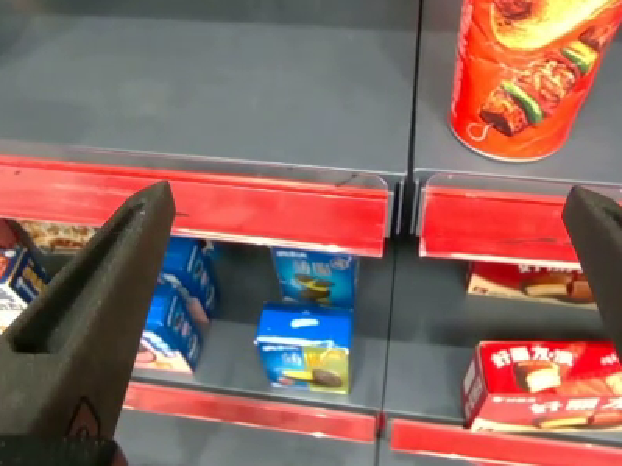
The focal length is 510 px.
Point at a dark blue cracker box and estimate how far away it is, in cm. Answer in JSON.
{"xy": [304, 332], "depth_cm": 49.8}
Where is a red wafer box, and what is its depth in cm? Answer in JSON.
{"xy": [541, 385], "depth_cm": 48.6}
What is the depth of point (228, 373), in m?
0.573
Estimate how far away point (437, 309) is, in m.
0.622
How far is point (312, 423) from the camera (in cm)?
56.4
